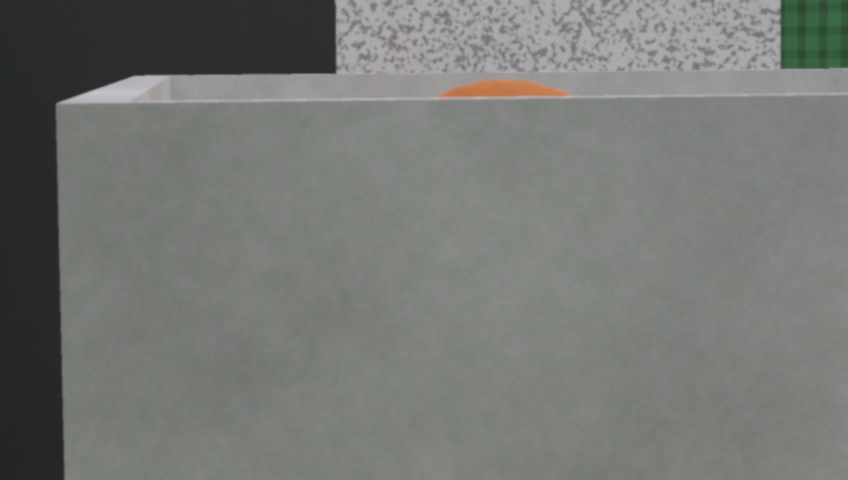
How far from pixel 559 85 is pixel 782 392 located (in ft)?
0.962

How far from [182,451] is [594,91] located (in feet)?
1.025

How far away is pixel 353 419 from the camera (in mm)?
309

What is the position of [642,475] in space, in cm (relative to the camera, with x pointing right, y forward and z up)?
(3.1, 31.4, -3.3)

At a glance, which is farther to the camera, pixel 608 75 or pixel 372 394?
pixel 608 75

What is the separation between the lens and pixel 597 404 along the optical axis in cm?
31.2

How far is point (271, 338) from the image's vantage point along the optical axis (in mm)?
307

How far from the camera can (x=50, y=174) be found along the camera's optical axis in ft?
3.282

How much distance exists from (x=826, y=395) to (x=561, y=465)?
39mm

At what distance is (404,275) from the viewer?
30.8 centimetres

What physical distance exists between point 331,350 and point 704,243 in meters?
0.054

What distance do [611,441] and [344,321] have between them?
41mm

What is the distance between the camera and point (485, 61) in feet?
12.329

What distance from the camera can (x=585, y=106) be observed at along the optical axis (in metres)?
0.309

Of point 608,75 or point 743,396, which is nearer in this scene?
point 743,396

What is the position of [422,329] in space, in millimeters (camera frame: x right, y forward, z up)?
(0, 309, -12)

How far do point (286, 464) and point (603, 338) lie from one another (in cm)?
4.8

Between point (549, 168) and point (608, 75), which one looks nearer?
point (549, 168)

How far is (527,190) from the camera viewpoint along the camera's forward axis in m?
0.309

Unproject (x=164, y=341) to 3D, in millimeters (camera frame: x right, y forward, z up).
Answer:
(-36, 306, -14)

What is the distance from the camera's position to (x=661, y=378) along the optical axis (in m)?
0.313
